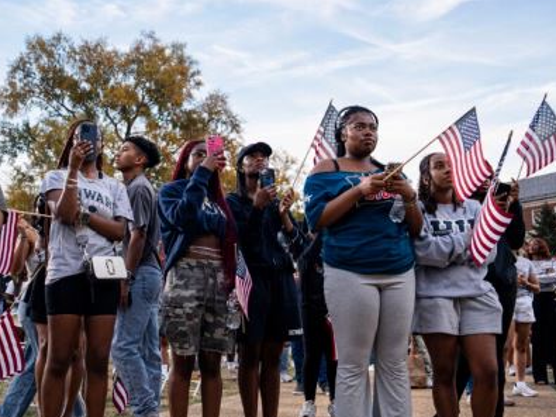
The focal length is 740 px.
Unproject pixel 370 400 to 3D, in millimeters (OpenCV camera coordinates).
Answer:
(537, 1116, 4339)

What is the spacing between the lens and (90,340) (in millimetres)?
4423

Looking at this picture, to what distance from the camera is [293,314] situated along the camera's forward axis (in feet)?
17.7

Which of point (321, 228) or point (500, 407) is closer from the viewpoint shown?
point (321, 228)

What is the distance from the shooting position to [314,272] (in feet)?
22.8

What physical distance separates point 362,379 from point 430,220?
1.17m

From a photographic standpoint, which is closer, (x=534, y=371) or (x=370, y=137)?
(x=370, y=137)

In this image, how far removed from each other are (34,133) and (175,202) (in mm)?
26924

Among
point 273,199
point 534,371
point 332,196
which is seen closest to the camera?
point 332,196

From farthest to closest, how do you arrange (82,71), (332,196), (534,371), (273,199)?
1. (82,71)
2. (534,371)
3. (273,199)
4. (332,196)

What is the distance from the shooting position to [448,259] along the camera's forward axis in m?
4.64

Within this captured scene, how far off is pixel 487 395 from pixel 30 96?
2879 centimetres

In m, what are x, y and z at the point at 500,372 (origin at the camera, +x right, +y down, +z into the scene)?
(1.64, 1.21, 5.56)

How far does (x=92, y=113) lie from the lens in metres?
29.7

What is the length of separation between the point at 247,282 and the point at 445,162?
5.20 ft

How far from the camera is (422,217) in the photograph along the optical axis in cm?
457

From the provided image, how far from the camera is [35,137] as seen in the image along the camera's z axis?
30008 mm

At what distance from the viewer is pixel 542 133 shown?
16.5 ft

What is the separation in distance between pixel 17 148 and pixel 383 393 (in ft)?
93.4

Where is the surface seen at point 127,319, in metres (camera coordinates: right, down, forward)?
(-1.06, 0.78, 5.17)

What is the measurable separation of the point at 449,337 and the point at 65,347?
7.61 ft

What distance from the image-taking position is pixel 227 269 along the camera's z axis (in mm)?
4987

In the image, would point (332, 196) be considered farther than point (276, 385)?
No
